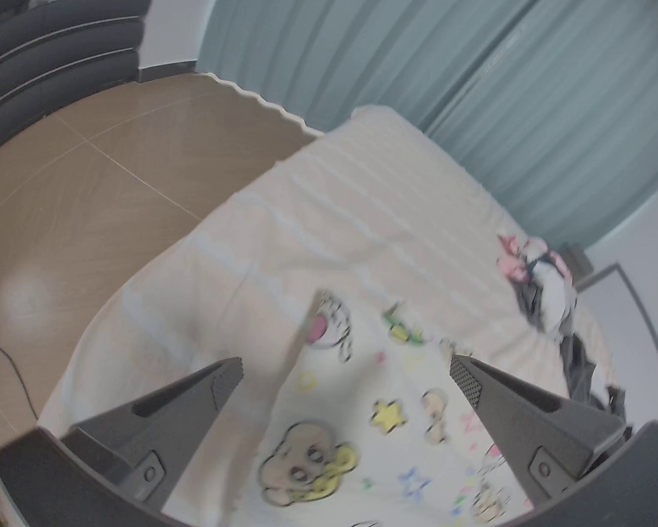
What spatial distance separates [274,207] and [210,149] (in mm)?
860

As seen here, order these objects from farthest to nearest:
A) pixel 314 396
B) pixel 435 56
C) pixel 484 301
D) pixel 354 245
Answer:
pixel 435 56 → pixel 484 301 → pixel 354 245 → pixel 314 396

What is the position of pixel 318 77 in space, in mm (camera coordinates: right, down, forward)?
(-82, -1110, 1081)

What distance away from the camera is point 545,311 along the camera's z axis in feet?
1.220

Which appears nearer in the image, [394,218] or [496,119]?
[394,218]

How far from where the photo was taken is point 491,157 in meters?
1.064

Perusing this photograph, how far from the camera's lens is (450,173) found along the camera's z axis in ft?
2.368

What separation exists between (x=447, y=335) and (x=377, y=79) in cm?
135.9

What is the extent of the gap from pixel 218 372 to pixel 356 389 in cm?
8.4

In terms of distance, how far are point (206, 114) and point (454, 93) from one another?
1344mm

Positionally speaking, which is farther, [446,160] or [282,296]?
[446,160]

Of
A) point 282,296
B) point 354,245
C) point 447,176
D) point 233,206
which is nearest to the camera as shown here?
point 282,296

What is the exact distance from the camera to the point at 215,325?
0.146 m

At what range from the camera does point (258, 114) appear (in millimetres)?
1180

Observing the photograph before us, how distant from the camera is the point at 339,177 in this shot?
13.15 inches

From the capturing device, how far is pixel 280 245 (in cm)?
21.3

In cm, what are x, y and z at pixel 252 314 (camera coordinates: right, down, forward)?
(-5.8, 3.8, 16.2)

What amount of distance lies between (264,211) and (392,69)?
1.289 metres

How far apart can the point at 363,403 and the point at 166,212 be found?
0.763m

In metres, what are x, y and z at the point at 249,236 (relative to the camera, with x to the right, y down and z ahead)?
(-0.075, -0.025, 0.204)

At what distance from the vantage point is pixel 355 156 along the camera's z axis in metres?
0.405

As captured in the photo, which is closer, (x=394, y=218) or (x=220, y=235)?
(x=220, y=235)

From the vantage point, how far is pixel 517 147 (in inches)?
37.56
